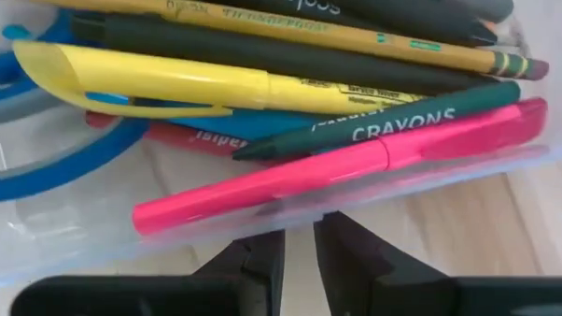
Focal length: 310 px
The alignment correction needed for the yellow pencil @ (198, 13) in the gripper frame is 34 mm left and 66 mm up.
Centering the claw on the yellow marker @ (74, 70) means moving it 64 mm left and 50 mm up.
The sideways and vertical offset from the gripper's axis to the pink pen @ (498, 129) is 69 mm right and 29 mm up.
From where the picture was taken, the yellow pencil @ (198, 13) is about 99 mm away.
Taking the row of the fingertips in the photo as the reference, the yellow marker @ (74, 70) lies above it.
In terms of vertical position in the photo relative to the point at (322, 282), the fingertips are further up.
